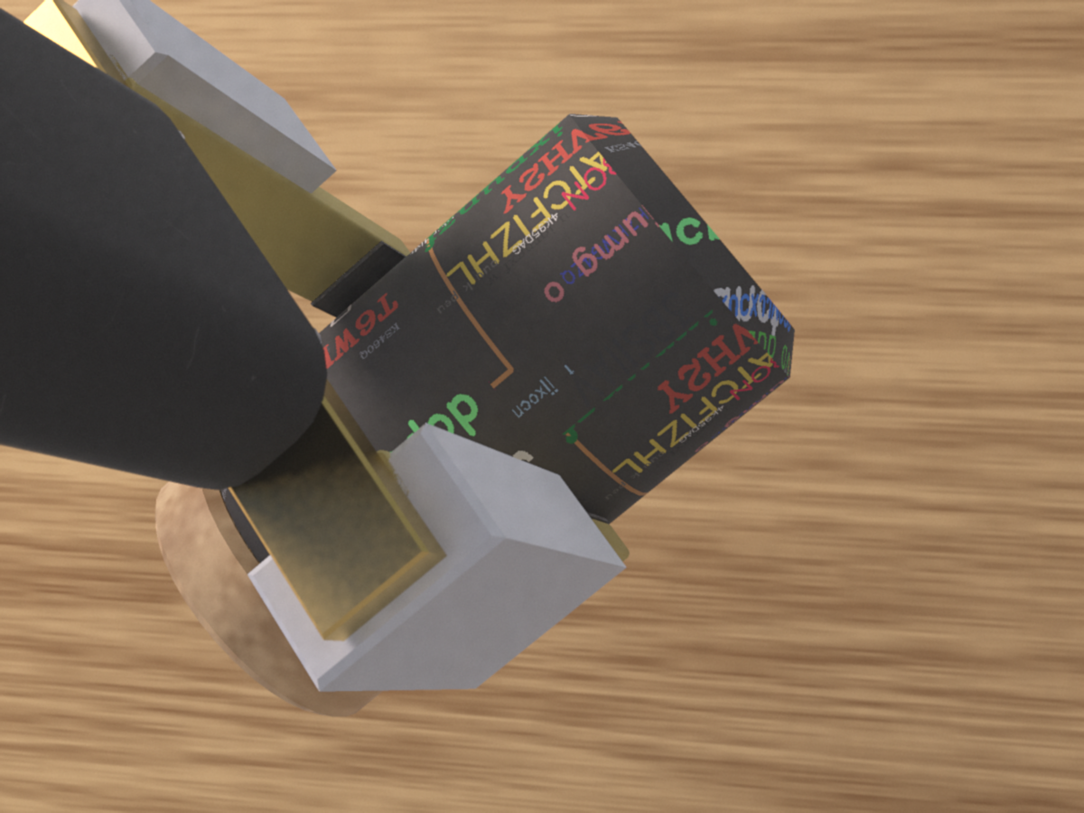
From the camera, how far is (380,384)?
0.243m

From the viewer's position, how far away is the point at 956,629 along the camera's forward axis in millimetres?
616

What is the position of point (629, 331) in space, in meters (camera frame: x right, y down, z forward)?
(0.014, -0.012, 0.234)

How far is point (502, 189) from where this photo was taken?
0.249 metres

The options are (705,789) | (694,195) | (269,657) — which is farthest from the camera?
(705,789)

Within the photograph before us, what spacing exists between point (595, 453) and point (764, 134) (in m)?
0.373

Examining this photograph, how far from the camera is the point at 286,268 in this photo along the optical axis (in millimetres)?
252

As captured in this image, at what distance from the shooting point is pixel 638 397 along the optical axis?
239 millimetres

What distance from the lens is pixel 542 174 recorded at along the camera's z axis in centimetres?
24.4

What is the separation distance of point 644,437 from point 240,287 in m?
0.101

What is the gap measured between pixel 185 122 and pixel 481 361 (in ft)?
0.200

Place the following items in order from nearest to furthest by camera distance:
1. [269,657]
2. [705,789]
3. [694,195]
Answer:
[269,657], [694,195], [705,789]

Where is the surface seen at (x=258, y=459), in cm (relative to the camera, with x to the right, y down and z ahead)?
(-3.2, 0.6, 16.7)

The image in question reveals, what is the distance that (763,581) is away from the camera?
0.626 meters

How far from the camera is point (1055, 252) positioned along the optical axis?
1.893 feet

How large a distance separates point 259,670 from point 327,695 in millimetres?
14

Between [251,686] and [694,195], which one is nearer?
[694,195]

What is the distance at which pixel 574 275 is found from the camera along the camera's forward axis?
235 millimetres

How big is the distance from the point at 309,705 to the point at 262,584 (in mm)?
89

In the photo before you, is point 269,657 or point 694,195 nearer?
point 269,657

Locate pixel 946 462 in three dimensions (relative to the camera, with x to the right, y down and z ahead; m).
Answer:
(0.167, 0.023, 0.602)

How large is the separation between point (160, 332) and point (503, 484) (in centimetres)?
5.8

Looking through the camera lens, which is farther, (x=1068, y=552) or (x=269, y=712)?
(x=269, y=712)
